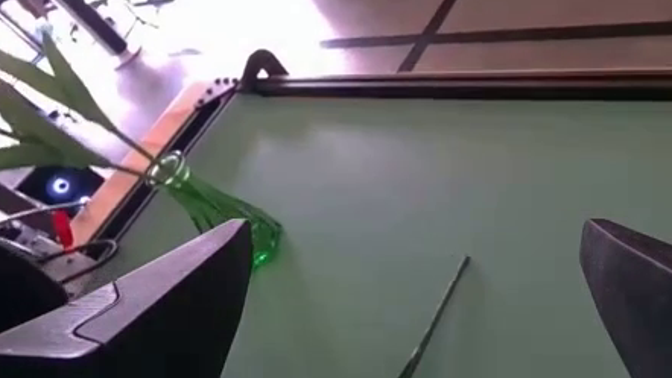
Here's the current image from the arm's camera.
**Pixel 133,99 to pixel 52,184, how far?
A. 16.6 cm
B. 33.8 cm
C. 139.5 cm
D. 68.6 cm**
C. 139.5 cm

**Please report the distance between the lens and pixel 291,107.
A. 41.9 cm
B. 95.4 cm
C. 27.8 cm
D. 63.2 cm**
D. 63.2 cm

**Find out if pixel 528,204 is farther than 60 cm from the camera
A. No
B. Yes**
A. No

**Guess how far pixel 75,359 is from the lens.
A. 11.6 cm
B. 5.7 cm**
B. 5.7 cm

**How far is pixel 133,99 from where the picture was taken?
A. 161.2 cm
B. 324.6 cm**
B. 324.6 cm

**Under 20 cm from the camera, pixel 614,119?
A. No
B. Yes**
A. No

